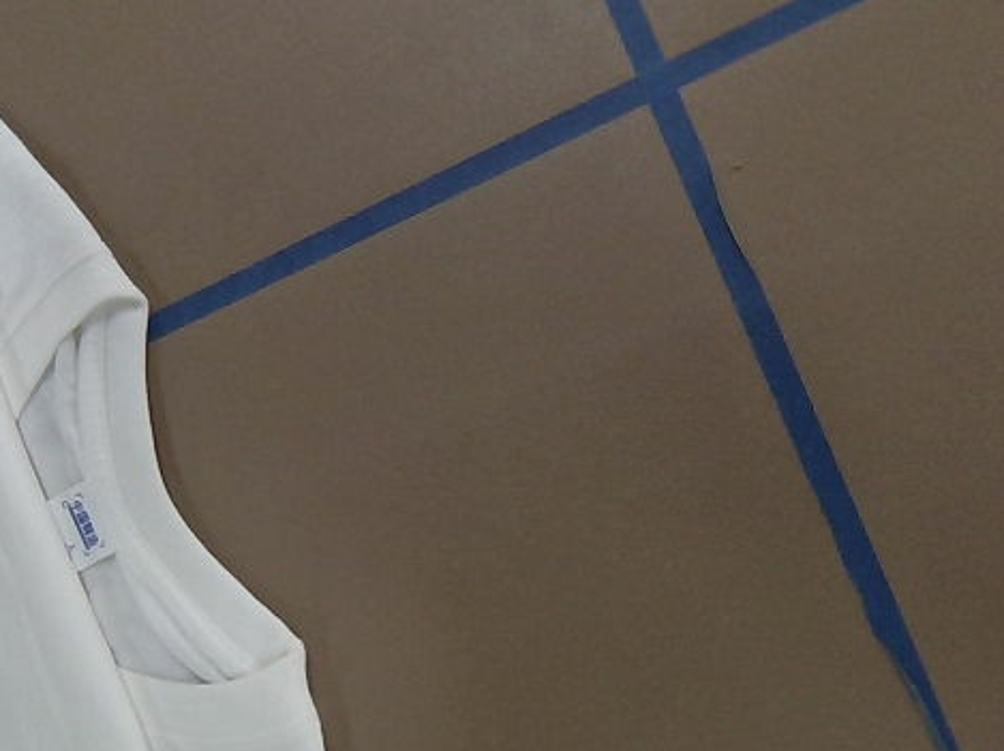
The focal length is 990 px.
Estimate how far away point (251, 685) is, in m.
0.356
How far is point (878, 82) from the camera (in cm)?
31.1
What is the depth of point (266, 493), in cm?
36.0
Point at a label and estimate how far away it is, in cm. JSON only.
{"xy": [80, 527], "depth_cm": 37.4}
